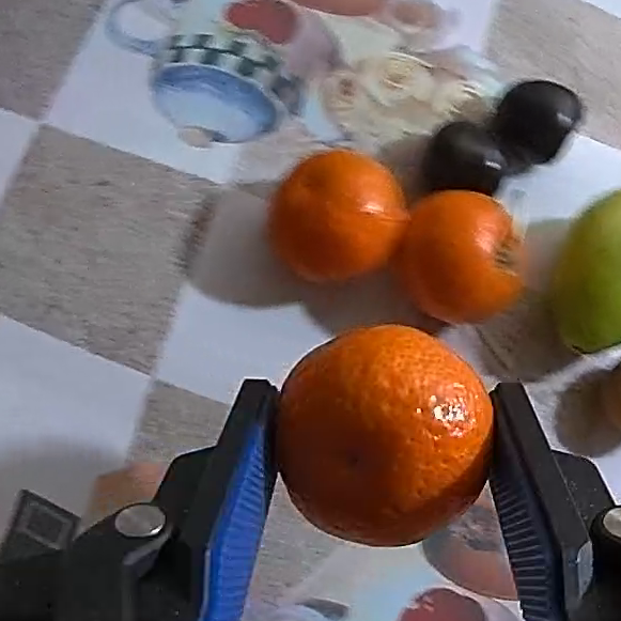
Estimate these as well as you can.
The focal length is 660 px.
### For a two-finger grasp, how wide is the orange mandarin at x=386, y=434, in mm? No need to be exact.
35

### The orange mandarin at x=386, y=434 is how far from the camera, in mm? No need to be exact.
96

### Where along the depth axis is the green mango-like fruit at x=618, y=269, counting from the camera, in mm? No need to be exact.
172

